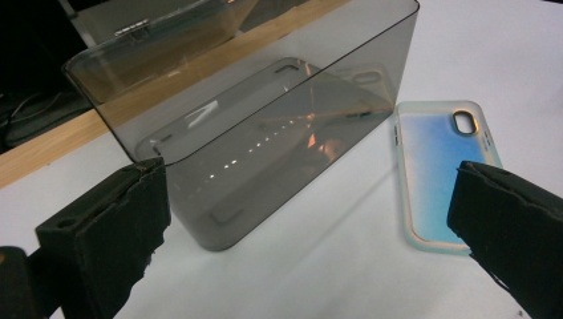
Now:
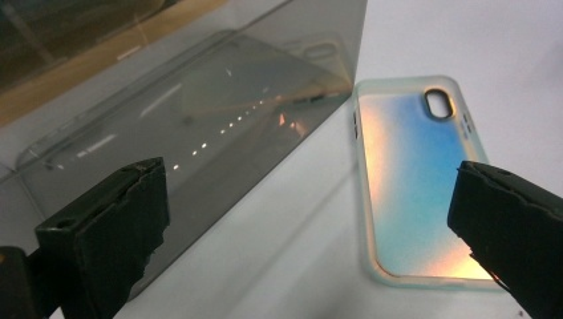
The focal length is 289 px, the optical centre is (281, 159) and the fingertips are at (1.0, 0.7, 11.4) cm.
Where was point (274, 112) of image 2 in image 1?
[329, 123]
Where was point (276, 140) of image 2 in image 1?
[331, 144]
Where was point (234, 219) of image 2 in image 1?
[299, 202]
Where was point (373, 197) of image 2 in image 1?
[409, 188]
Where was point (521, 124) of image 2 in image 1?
[533, 142]
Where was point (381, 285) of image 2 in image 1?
[415, 249]
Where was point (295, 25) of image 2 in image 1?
[346, 56]
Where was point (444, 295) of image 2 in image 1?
[462, 259]
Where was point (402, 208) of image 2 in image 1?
[433, 197]
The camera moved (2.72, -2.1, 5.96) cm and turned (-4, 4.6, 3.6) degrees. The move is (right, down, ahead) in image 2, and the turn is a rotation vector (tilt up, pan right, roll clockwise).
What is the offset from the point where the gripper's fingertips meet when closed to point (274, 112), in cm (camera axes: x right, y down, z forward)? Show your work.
Match in image 1: (329, 123)
Lens distortion: small
With the camera's turn undone = (329, 123) rotated by (4, -4.6, -3.6) degrees = (303, 101)
Parallax in x = 303 − 274 = 29 px
Pixels from centre = 303 − 281 = 22 px
Depth = (focal length × move right − pixels from centre × move ahead) / parallax = (289 × 2.72 − 22 × 5.96) / 29 = (786.08 − 131.12) / 29 = 654.96 / 29 = 22.6 cm
Right of the camera = (x − centre x) × depth / focal length = (274 − 281) × 22.6 / 289 = -0.5 cm
Down from the camera = (y − centre y) × depth / focal length = (112 − 159) × 22.6 / 289 = -3.7 cm
From the fingertips = (right, down, depth) − fingertips = (-0.5, -3.7, 22.6) − (1.0, 0.7, 11.4) = (-1.5, -4.4, 11.2) cm
Would the fingertips close on that exact spot? no
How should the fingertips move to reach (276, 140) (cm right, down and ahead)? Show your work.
Match in image 1: (331, 144)
Lens distortion: small
With the camera's turn undone = (331, 144) rotated by (4, -4.6, -3.6) degrees = (306, 122)
Parallax in x = 306 − 276 = 30 px
Pixels from centre = 306 − 281 = 25 px
Depth = (focal length × move right − pixels from centre × move ahead) / parallax = (289 × 2.72 − 25 × 5.96) / 30 = (786.08 − 149) / 30 = 637.08 / 30 = 21.2 cm
Right of the camera = (x − centre x) × depth / focal length = (276 − 281) × 21.2 / 289 = -0.4 cm
Down from the camera = (y − centre y) × depth / focal length = (140 − 159) × 21.2 / 289 = -1.4 cm
From the fingertips = (right, down, depth) − fingertips = (-0.4, -1.4, 21.2) − (1.0, 0.7, 11.4) = (-1.4, -2.1, 9.8) cm
Would the fingertips close on that exact spot? no
